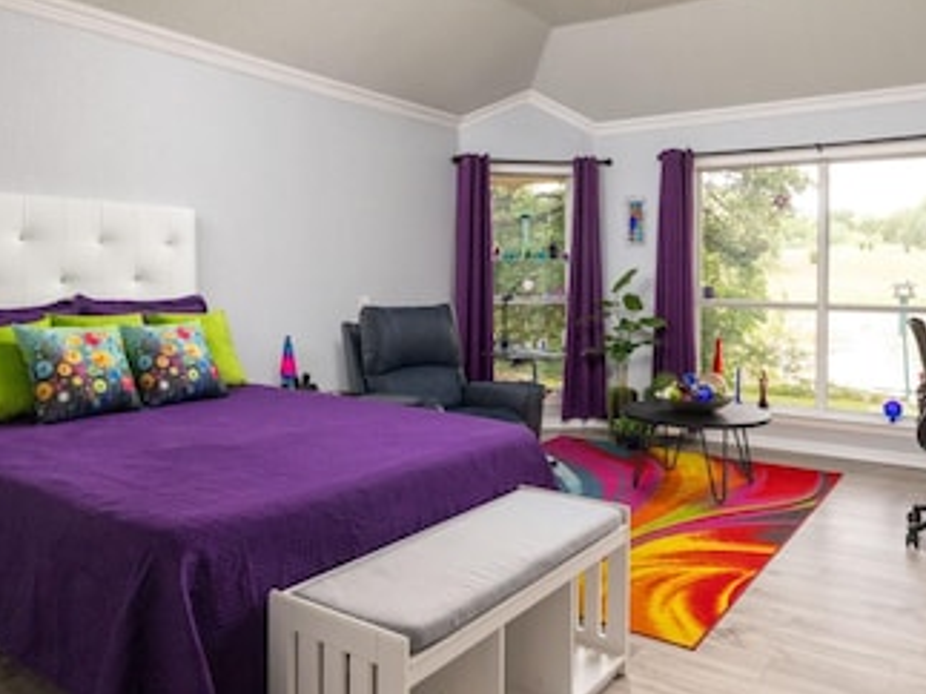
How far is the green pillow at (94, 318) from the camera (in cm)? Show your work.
Edge pixels: (48, 321), (143, 319)
Real size ≈ 38.4 cm
Apparent size = √((143 − 48)² + (321 − 319)²) = 95 px
Focal length ≈ 770 px
Distance = focal length × real size / apparent size = 770 × 38.4 / 95 = 311.2 cm
